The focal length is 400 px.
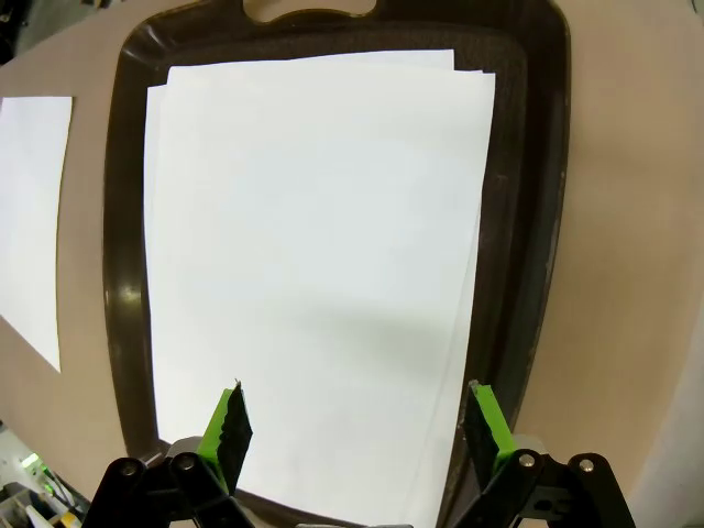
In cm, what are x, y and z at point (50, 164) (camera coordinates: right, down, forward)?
(-30.3, -11.0, 30.2)

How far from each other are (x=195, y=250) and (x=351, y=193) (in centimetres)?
11.5

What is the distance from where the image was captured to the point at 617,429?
0.609ft

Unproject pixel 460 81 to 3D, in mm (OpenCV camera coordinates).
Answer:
(55, -100, 184)

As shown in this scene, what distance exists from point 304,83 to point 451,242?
0.402 feet

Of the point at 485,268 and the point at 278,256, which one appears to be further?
the point at 278,256

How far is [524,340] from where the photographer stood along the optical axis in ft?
0.62

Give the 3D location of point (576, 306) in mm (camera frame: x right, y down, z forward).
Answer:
(116, 16, 185)

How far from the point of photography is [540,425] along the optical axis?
20.1 centimetres

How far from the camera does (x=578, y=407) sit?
192 millimetres

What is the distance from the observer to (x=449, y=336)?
0.21m

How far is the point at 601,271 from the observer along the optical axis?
17.8 centimetres

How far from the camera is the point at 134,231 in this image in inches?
10.33

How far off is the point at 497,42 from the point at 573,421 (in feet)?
0.70

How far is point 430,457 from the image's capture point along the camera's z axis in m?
0.23

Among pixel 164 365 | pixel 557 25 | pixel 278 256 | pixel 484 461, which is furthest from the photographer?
pixel 164 365

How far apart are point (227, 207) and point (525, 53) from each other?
194 mm

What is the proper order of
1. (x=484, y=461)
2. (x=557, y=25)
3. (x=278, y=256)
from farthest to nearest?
(x=278, y=256) > (x=557, y=25) > (x=484, y=461)

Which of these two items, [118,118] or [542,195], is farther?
[118,118]

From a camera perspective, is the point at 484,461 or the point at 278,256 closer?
the point at 484,461

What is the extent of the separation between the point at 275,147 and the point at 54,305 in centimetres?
31.0

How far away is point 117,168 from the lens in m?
0.24

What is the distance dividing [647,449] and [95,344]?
1.473ft
